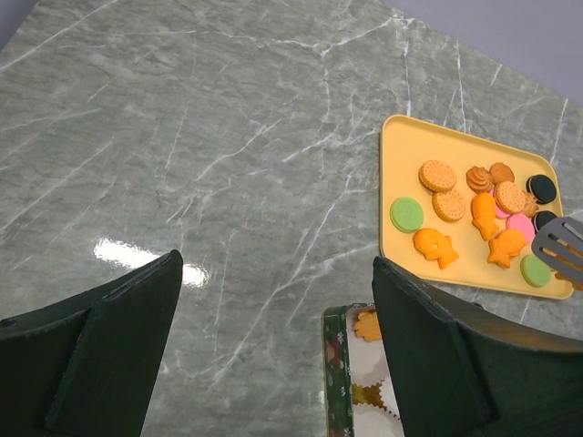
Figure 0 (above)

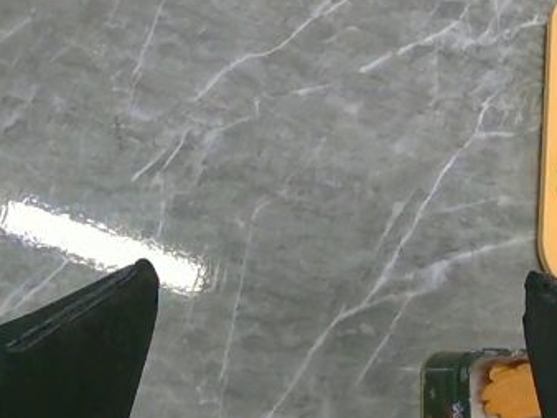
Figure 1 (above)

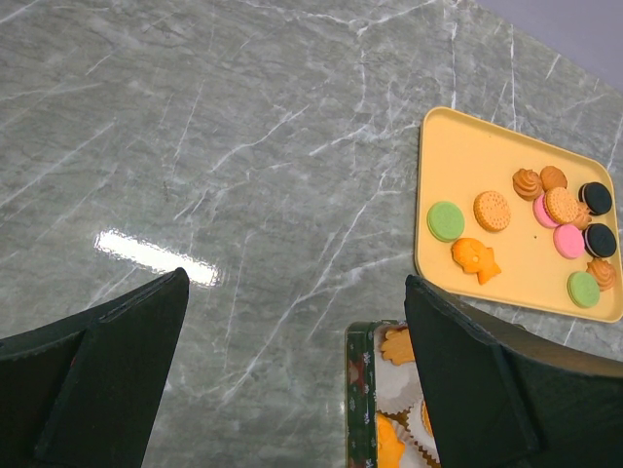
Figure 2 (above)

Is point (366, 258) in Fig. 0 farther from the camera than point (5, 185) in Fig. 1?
Yes
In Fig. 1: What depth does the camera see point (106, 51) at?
Roughly 36.4 cm
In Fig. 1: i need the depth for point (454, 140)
Roughly 39.7 cm
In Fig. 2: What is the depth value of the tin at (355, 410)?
Roughly 32.9 cm
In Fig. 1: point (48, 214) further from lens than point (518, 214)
No
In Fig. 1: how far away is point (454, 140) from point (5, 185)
Roughly 25.3 cm
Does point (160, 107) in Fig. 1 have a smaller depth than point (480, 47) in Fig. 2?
Yes
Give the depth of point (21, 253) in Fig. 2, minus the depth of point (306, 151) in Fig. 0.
-14.3 cm
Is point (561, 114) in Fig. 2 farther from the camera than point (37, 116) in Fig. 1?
Yes
